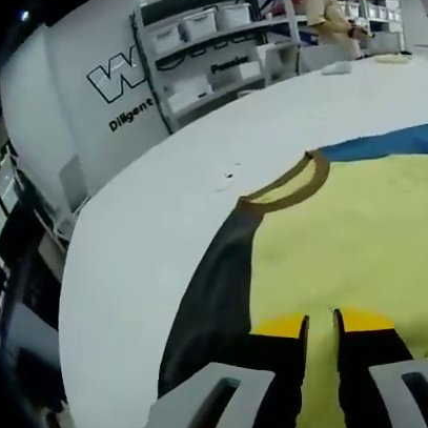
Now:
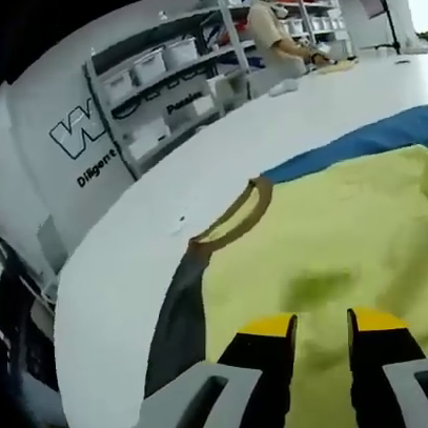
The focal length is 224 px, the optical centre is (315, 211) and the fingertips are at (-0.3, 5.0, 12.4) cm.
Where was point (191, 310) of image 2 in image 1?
[239, 266]
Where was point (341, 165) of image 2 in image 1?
[397, 158]
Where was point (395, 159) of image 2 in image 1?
out of view
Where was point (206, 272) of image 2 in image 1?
[257, 231]
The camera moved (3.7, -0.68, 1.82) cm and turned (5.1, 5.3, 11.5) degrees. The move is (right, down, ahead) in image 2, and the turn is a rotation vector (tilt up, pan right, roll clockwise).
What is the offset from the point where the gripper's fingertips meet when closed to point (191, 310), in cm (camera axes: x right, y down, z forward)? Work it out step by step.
In image 1: (239, 266)
Lens distortion: too large to triangulate
Estimated depth ≈ 17.2 cm
Right of the camera ≈ -11.7 cm
Down from the camera ≈ 9.3 cm
From the fingertips = (right, down, depth) - fingertips = (-11.7, 9.3, 17.2) - (-0.3, 5.0, 12.4) = (-11.4, 4.3, 4.8) cm
Would closing now pinch that exact spot? no
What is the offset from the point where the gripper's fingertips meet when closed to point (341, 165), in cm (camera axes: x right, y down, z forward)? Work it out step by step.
In image 1: (397, 158)
Lens distortion: too large to triangulate
Estimated depth ≈ 29.0 cm
Right of the camera = (x - centre x) × depth / focal length = (341 - 315) × 29.0 / 224 = 3.4 cm
Down from the camera = (y - centre y) × depth / focal length = (165 - 211) × 29.0 / 224 = -6.0 cm
From the fingertips = (right, down, depth) - fingertips = (3.4, -6.0, 29.0) - (-0.3, 5.0, 12.4) = (3.7, -11.0, 16.6) cm
Would closing now pinch that exact spot? no
